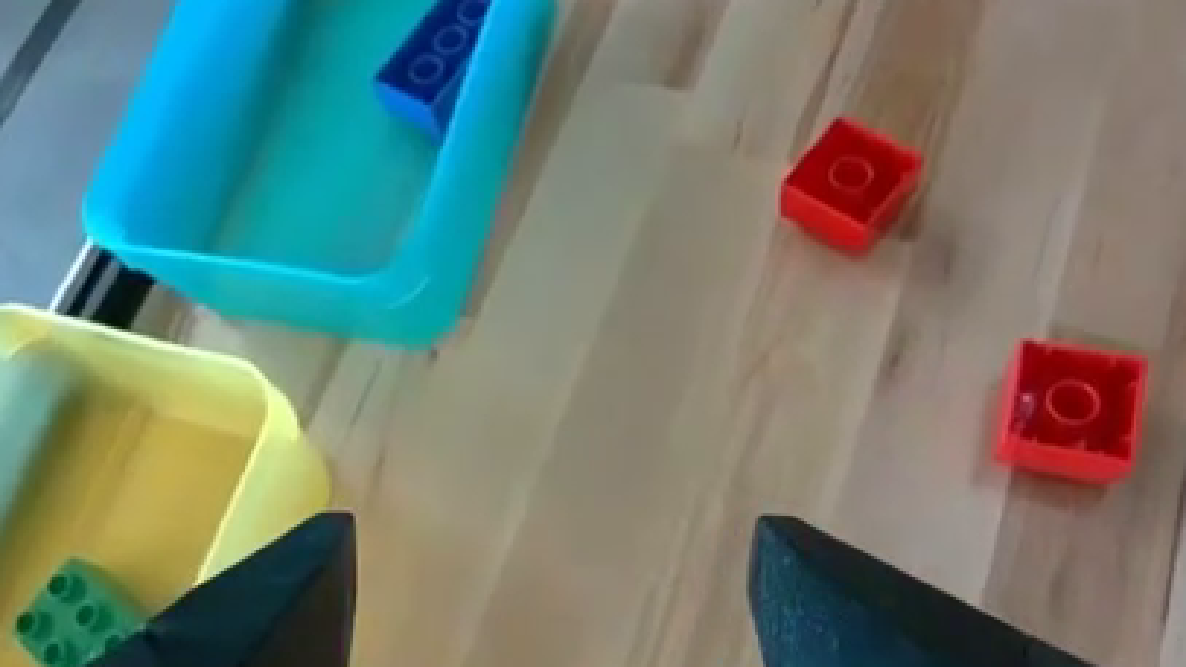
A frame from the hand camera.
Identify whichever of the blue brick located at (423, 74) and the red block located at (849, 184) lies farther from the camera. The blue brick.
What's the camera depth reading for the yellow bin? 35.6 centimetres.
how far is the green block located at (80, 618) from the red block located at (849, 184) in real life 28.8 centimetres.
